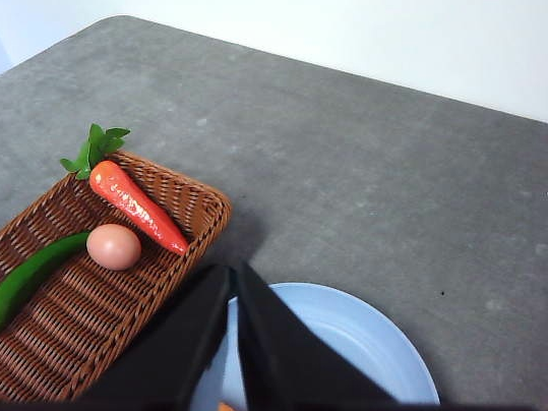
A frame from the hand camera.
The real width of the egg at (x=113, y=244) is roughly 2.0 inches.
